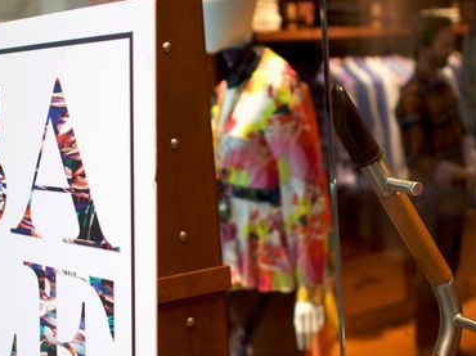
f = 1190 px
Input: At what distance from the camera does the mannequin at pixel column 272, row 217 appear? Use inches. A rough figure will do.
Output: 143in.
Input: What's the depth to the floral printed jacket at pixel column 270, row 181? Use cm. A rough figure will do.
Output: 360cm or so.
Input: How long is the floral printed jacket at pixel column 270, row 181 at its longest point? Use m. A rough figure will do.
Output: That's around 0.72m.
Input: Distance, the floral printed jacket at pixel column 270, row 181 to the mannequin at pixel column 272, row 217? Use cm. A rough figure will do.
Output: That's roughly 11cm.
